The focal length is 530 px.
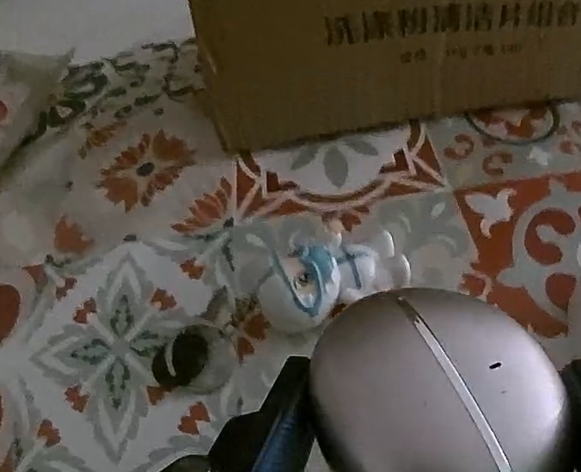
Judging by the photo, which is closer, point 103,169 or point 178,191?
point 178,191

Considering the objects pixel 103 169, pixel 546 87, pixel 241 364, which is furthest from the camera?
pixel 103 169

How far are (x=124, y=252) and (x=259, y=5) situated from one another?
11.4 cm

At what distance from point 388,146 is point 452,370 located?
0.161 m

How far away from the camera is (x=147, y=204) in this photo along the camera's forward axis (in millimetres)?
239

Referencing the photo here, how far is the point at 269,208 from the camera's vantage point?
0.735 ft

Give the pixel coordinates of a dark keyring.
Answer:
[184,356]

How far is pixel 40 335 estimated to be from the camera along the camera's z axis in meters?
0.198

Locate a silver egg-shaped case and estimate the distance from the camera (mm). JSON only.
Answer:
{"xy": [440, 426], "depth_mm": 87}

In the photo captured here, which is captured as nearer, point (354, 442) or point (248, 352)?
point (354, 442)

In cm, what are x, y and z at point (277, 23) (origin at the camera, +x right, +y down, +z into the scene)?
(-0.9, -8.3, 19.8)

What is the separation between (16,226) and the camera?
0.807ft

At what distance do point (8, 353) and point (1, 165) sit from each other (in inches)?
4.97

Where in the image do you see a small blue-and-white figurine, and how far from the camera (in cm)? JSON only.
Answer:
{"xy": [324, 274], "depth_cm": 16.6}

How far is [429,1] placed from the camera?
0.640 feet

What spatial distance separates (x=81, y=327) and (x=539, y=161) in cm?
20.9

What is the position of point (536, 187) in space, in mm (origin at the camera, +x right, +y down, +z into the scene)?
(104, -21, 208)

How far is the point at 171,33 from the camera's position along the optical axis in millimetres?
365

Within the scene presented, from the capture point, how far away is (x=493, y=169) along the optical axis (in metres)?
0.219

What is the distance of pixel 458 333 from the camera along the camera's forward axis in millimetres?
99
